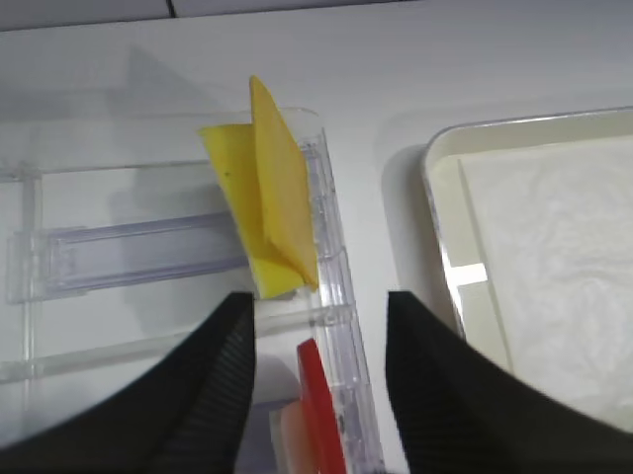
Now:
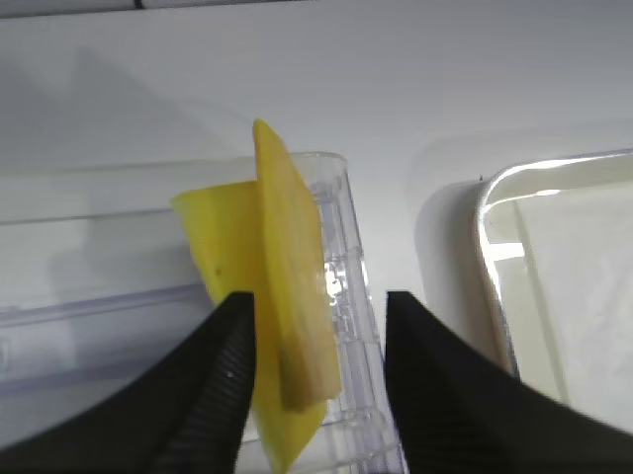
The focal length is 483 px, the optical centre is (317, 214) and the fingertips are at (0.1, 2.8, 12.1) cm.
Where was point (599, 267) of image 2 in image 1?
[527, 211]
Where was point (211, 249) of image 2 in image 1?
[222, 160]
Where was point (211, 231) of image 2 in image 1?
[222, 147]
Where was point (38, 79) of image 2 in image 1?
[101, 68]
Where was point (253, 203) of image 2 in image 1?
[250, 138]
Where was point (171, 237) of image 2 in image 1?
[195, 181]
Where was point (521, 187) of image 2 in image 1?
[459, 145]
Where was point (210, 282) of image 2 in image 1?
[221, 181]
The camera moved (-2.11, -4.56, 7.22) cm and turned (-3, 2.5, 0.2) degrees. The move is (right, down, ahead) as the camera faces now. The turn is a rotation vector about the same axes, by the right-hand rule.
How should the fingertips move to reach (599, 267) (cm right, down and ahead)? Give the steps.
Same point in image 1: (527, 211)
Lens distortion: small
Corrected for the turn = (527, 211) rotated by (3, -2.5, -0.2) degrees = (503, 185)
Parallax in x = 503 - 599 = -96 px
Pixels from centre = 503 - 317 = 186 px
Depth = (focal length × move right - pixels from centre × move ahead) / parallax = (483 × (-2.11) - 186 × 7.22) / (-96) = (-1019.13 - 1342.92) / (-96) = -2362.05 / (-96) = 24.6 cm
Right of the camera ≈ 14.2 cm
Down from the camera ≈ 2.7 cm
From the fingertips = (right, down, depth) - fingertips = (14.2, 2.7, 24.6) - (0.1, 2.8, 12.1) = (14.1, -0.1, 12.5) cm
Between the fingers? no
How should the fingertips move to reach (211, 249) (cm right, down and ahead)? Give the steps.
Same point in image 1: (222, 160)
Lens distortion: small
Corrected for the turn = (222, 160) rotated by (3, -2.5, -0.2) degrees = (199, 134)
Parallax in y = 134 - 249 = -115 px
Pixels from centre = 134 - 214 = -80 px
Depth = (focal length × move down - pixels from centre × move ahead) / parallax = (483 × (-4.56) - (-80) × 7.22) / (-115) = (-2202.48 - (-577.6)) / (-115) = -1624.88 / (-115) = 14.1 cm
Right of the camera = (x - centre x) × depth / focal length = (211 - 317) × 14.1 / 483 = -3.1 cm
Down from the camera = (y - centre y) × depth / focal length = (249 - 214) × 14.1 / 483 = 1.0 cm
From the fingertips = (right, down, depth) - fingertips = (-3.1, 1.0, 14.1) - (0.1, 2.8, 12.1) = (-3.2, -1.8, 2.0) cm
Between the fingers? no
